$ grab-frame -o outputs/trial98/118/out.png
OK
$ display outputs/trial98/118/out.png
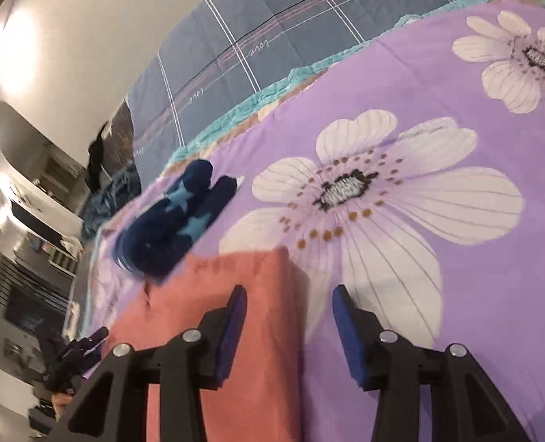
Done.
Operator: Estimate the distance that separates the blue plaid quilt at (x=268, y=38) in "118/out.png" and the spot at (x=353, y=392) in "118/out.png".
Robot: 755 mm
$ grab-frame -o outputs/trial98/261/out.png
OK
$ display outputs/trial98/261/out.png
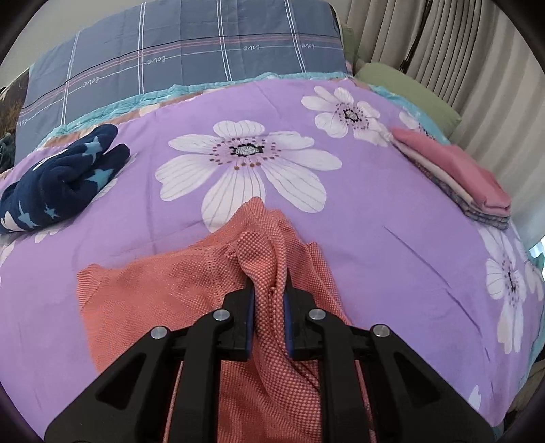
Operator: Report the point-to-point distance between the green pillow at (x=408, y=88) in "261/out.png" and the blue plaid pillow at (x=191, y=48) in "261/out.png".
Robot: 888 mm
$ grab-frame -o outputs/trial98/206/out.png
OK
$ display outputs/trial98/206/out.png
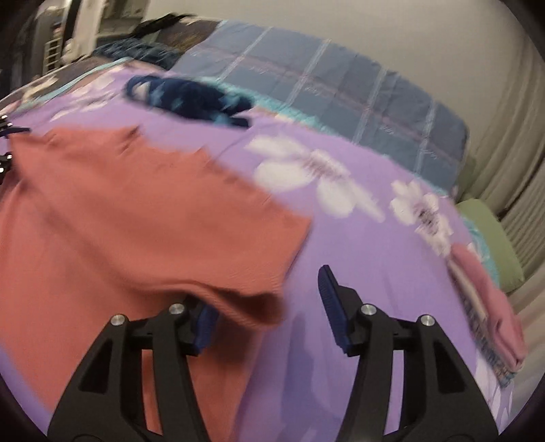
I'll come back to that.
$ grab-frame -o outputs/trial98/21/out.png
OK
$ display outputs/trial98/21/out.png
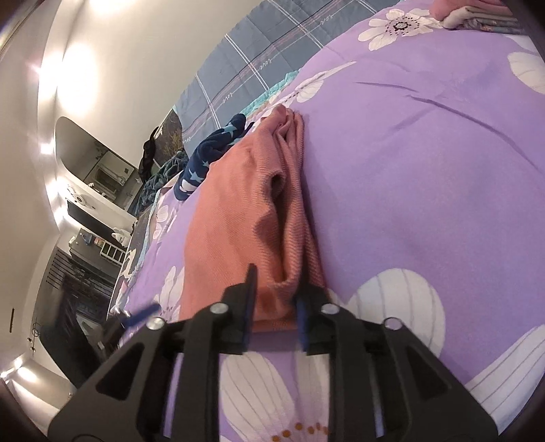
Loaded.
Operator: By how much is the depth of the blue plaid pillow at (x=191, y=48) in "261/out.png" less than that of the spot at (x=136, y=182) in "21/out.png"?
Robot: 2930 mm
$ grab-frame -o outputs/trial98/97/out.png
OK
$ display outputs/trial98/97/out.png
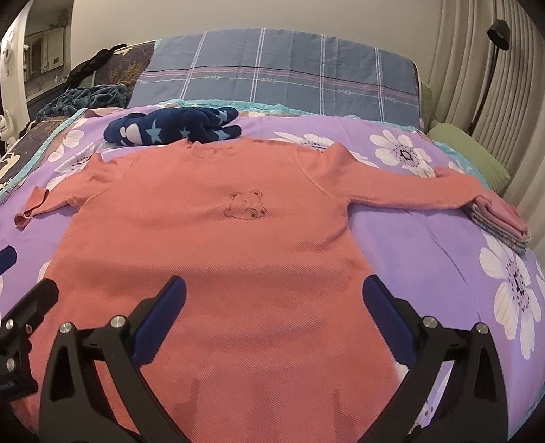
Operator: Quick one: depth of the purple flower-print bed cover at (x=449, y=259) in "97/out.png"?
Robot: 205 mm
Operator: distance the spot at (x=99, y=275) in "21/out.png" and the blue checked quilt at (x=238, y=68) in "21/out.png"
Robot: 4760 mm
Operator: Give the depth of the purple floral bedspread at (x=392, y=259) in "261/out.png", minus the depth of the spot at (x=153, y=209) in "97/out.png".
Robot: -79 mm
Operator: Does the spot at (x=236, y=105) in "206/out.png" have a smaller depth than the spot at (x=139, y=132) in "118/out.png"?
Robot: yes
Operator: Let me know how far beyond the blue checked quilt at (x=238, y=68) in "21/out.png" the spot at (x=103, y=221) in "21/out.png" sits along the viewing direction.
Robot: 1885 mm
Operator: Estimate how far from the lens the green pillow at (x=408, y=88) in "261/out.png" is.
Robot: 620 mm
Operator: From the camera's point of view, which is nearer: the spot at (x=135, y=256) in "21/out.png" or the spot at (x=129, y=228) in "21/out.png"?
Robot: the spot at (x=135, y=256) in "21/out.png"
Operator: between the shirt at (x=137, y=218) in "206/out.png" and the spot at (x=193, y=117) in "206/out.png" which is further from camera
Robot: the spot at (x=193, y=117) in "206/out.png"
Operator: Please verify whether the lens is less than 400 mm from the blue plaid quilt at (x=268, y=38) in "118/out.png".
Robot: no
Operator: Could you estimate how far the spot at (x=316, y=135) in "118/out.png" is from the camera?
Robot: 267 mm
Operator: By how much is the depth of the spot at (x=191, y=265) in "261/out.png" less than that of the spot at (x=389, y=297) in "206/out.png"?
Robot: 25 mm
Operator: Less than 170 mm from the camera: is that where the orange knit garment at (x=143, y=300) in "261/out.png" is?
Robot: yes
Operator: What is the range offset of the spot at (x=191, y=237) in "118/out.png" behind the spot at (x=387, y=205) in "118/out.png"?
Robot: 189 mm
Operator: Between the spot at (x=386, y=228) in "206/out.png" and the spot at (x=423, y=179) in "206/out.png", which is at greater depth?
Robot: the spot at (x=423, y=179) in "206/out.png"
